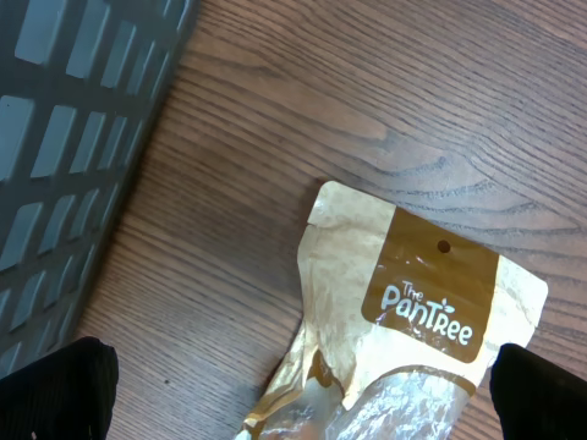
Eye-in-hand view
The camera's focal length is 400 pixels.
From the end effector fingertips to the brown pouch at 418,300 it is 5.2 inches.
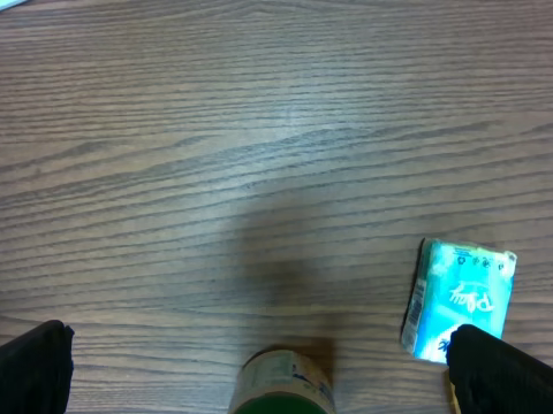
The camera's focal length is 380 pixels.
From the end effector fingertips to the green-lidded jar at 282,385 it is 4.8 inches.
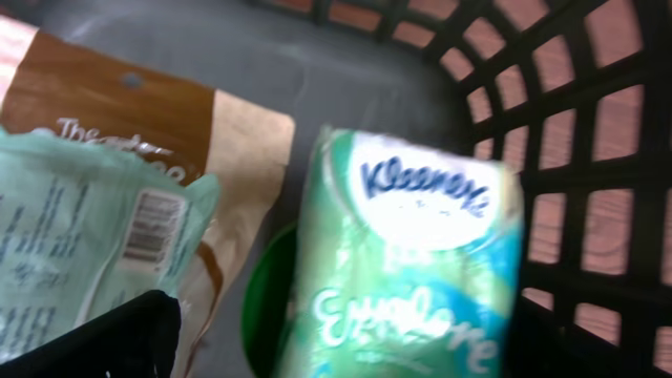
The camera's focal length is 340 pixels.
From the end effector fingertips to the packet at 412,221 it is 1.5 inches.
